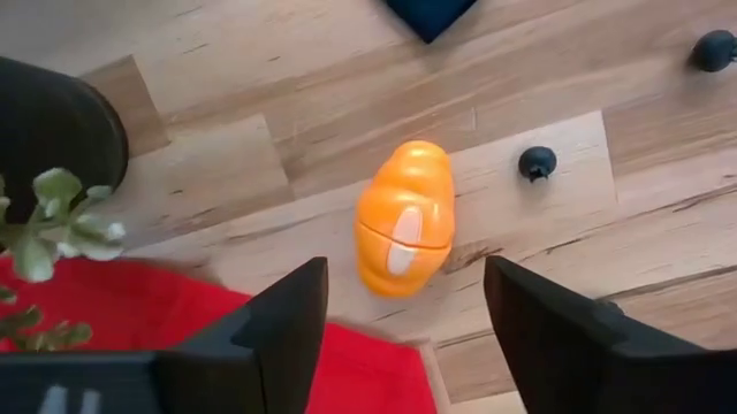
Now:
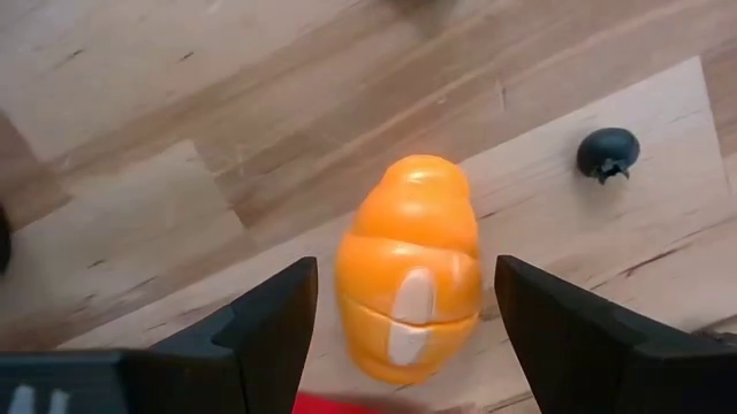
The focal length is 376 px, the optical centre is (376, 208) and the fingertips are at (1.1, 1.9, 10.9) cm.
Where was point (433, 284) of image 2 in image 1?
[421, 219]
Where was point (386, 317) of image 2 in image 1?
[388, 239]
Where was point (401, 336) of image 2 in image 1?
[397, 251]
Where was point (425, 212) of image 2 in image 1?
[420, 174]
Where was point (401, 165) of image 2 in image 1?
[406, 145]
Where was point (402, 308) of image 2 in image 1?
[399, 232]
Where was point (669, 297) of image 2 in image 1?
[577, 272]
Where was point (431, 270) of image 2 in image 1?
[420, 210]
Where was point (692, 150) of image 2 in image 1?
[594, 170]
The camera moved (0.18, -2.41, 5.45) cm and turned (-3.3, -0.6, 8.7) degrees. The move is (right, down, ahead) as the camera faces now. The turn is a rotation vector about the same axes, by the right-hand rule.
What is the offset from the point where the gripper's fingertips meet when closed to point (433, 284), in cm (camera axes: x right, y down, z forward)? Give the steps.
Same point in image 1: (421, 219)
Lens distortion: small
With the camera's turn undone = (421, 219) rotated by (3.3, 0.6, -8.7) degrees = (425, 190)
Shift in y = 190 - 284 = -94 px
Pixels from centre = 190 - 208 = -18 px
Depth = (focal length × move down - pixels from centre × move ahead) / shift = (376 × (-2.41) - (-18) × 5.45) / (-94) = (-906.16 - (-98.1)) / (-94) = -808.06 / (-94) = 8.6 cm
Right of the camera = (x - centre x) × depth / focal length = (433 - 376) × 8.6 / 376 = 1.3 cm
Down from the camera = (y - centre y) × depth / focal length = (284 - 208) × 8.6 / 376 = 1.7 cm
Offset = (right, down, depth) - fingertips = (1.3, 1.7, 8.6) - (1.1, 1.9, 10.9) = (0.2, -0.2, -2.3) cm
Between the fingers? yes
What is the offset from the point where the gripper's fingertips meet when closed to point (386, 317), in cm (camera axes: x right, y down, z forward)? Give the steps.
Same point in image 1: (388, 239)
Lens distortion: small
With the camera's turn undone = (388, 239) rotated by (3.3, 0.6, -8.7) degrees = (395, 215)
Shift in y = 215 - 317 = -102 px
Pixels from centre = 215 - 208 = 7 px
Depth = (focal length × move down - pixels from centre × move ahead) / shift = (376 × (-2.41) - 7 × 5.45) / (-102) = (-906.16 - 38.15) / (-102) = -944.31 / (-102) = 9.3 cm
Right of the camera = (x - centre x) × depth / focal length = (386 - 376) × 9.3 / 376 = 0.2 cm
Down from the camera = (y - centre y) × depth / focal length = (317 - 208) × 9.3 / 376 = 2.7 cm
Offset = (right, down, depth) - fingertips = (0.2, 2.7, 9.3) - (1.1, 1.9, 10.9) = (-0.9, 0.8, -1.6) cm
Between the fingers? yes
